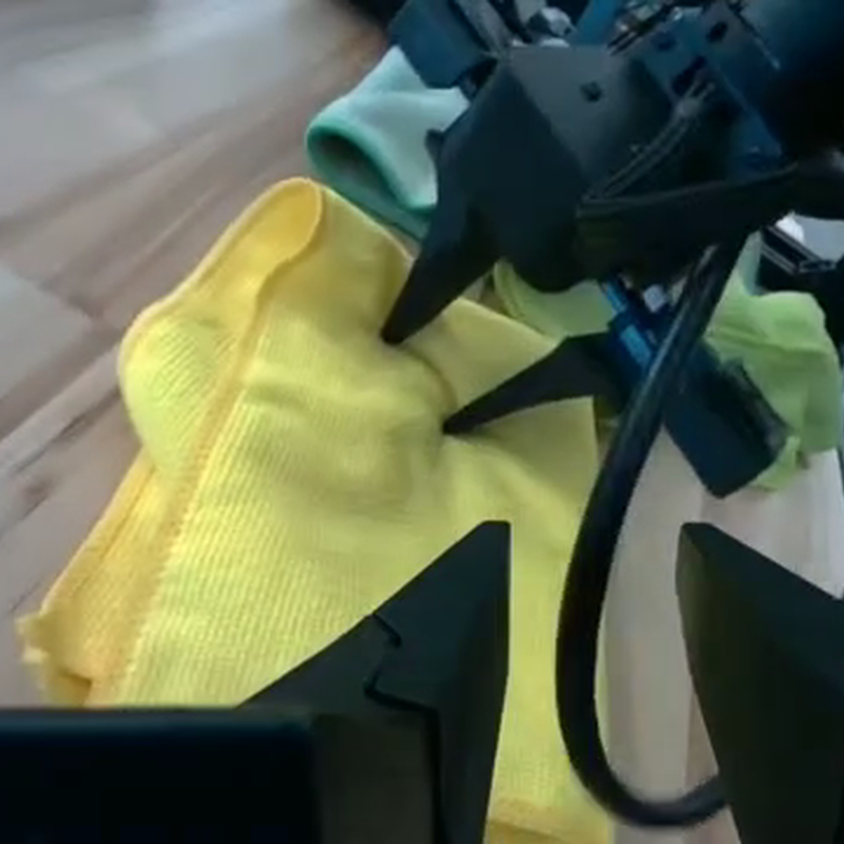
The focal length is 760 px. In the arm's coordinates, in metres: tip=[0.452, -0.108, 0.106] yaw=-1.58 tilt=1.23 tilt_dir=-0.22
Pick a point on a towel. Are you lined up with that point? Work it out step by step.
Towel: pixel (301, 446)
Where the gripper would land if lowered vertically: (326, 820)
Gap right in the image ≈ -0.034 m
Gap up in the image ≈ 0.098 m
Image right, in the arm's axes = (cos(yaw), sin(yaw)) = (cos(-1.58), sin(-1.58)) = (-0.009, -1.000)
Image up, in the arm's axes = (-sin(yaw), cos(yaw)) = (1.000, -0.009)
Move = gap right * image right + gap up * image up = -0.034 * (-0.009, -1.000) + 0.098 * (1.000, -0.009) = (0.098, 0.033) m
Target = tip + move = (0.452, -0.108) + (0.098, 0.033) = (0.550, -0.075) m
Distance to move = sqrt(0.098^2 + 0.033^2) = 0.103 m
Lined up (within 0.02 m)? 0.103 >= 0.02, so no
